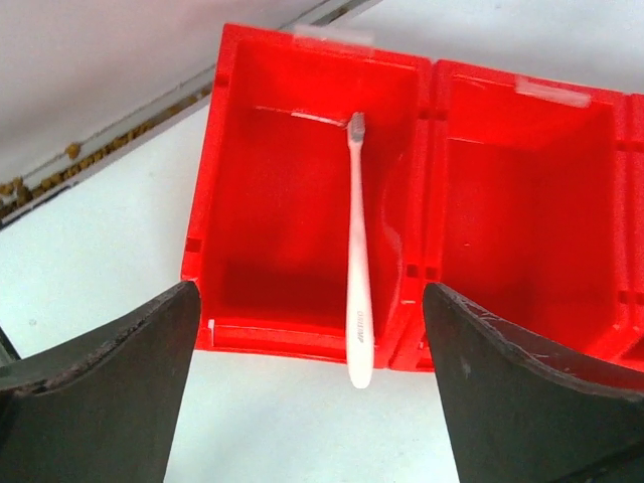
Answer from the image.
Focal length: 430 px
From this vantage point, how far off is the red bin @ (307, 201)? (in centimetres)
approximately 30.3 cm
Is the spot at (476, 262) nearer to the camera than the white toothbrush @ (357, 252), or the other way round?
the white toothbrush @ (357, 252)
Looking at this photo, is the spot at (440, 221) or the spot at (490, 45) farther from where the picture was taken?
the spot at (490, 45)
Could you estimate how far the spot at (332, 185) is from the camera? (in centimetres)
approximately 30.7 cm
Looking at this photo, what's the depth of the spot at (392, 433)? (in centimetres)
approximately 29.1 cm
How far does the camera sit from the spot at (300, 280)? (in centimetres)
approximately 29.3 cm
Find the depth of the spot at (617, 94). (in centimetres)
approximately 26.5 cm
